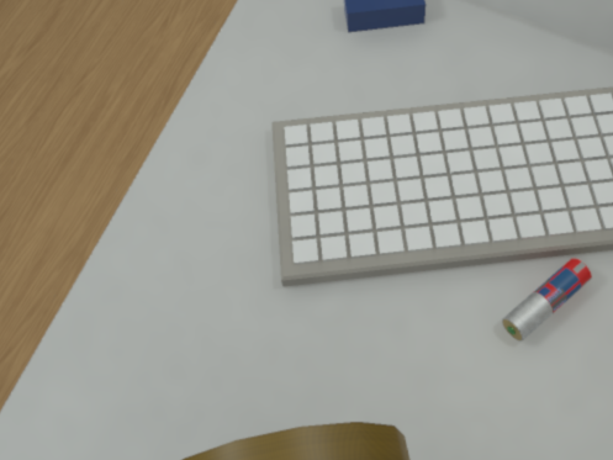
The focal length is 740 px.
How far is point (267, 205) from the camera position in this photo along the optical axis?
20.91 inches

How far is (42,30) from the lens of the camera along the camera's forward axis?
5.921ft

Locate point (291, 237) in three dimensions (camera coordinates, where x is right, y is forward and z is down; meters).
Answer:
(-0.010, 0.501, 0.005)

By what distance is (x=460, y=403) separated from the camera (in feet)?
1.481

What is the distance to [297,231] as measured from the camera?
50.0 cm

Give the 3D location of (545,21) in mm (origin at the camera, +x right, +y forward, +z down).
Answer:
(196, 585, -170)

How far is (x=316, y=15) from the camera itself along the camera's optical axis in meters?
0.615

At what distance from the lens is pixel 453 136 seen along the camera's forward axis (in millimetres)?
525

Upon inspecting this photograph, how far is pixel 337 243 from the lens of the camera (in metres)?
0.492

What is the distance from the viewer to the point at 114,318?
0.500 meters

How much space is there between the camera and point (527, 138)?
1.700ft
